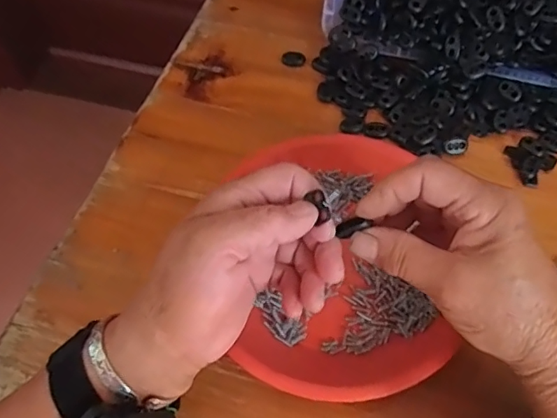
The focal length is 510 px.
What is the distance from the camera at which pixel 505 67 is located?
0.43m

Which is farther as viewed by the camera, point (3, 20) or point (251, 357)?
point (3, 20)

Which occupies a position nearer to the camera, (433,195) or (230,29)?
(433,195)

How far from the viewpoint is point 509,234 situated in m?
0.23

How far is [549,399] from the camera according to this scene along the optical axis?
0.23 metres

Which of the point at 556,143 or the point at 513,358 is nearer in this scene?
the point at 513,358

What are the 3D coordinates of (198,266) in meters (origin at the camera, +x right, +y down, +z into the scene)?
(-0.037, 0.026, 0.236)

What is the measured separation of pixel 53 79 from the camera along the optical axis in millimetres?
1586

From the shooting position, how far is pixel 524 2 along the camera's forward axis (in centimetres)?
41.6

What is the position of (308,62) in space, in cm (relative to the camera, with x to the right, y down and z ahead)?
(2.9, -13.7, 47.7)

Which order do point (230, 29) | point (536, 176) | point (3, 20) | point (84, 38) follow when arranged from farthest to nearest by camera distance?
point (84, 38), point (3, 20), point (230, 29), point (536, 176)

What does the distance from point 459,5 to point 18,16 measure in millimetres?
1405

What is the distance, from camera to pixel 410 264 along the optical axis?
0.25 m

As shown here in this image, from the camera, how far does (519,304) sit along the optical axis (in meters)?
0.23

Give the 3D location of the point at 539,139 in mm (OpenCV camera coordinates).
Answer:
(219, -58, 415)

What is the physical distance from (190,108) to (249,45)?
0.306 feet

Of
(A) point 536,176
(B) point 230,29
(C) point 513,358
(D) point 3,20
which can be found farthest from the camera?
(D) point 3,20

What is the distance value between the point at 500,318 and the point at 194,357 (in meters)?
0.15

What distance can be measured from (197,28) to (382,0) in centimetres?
18.4

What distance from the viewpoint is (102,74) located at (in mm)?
1649

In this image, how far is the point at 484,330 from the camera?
239mm

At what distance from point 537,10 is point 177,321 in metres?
0.38

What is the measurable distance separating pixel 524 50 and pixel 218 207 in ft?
1.06
